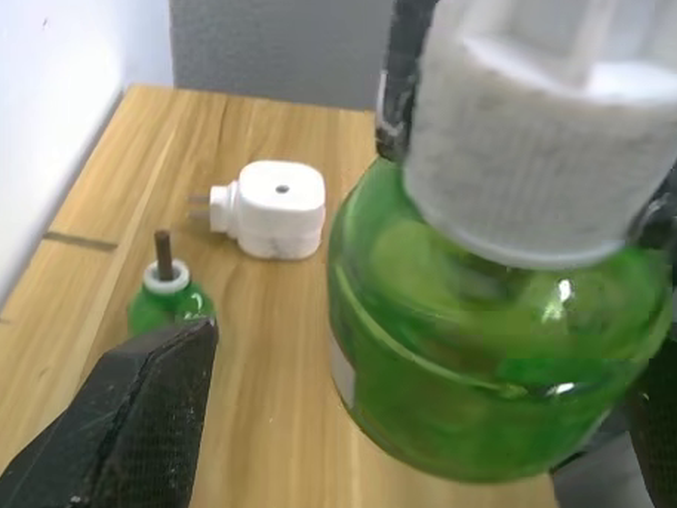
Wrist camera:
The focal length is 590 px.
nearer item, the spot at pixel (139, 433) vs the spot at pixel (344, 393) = spot at pixel (139, 433)
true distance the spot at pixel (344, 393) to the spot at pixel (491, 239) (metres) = 0.041
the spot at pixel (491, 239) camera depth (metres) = 0.061
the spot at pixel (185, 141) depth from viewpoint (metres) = 0.465
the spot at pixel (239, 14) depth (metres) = 0.691
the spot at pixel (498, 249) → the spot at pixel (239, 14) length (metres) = 0.700
